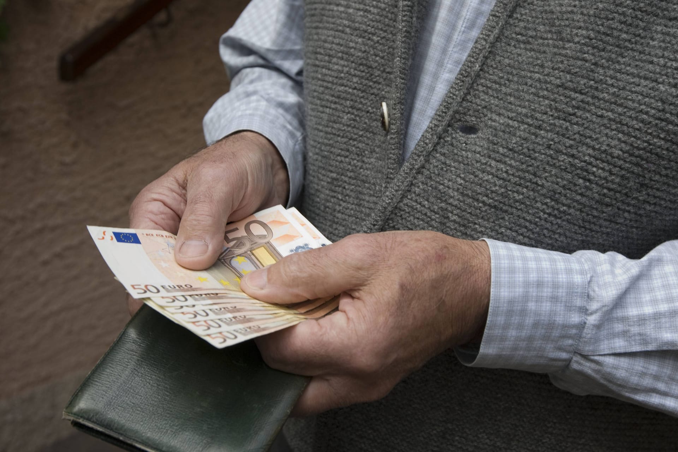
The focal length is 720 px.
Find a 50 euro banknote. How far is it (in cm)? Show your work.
Location: (228, 270)
Edge pixels: (110, 266), (315, 240)
Size in the image = √((315 − 110)² + (266 − 240)²) = 207 px
Actual size ≈ 12.7 cm
Depth = focal length × actual size ÷ size in the image = 720 × 12.7 ÷ 207 = 44.2 cm
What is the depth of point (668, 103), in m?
0.40
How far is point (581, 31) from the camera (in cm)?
41.3
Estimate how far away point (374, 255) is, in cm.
40.0
